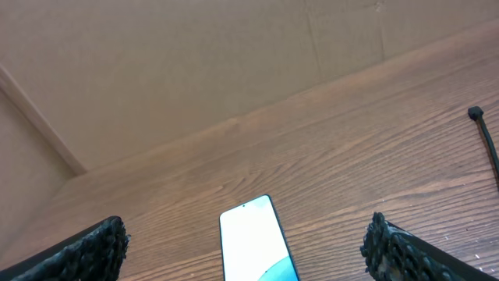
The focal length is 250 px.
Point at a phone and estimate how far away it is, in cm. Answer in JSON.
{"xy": [257, 258], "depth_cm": 26.7}
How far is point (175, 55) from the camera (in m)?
0.565
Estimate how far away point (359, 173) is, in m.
0.325
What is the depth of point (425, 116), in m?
0.369
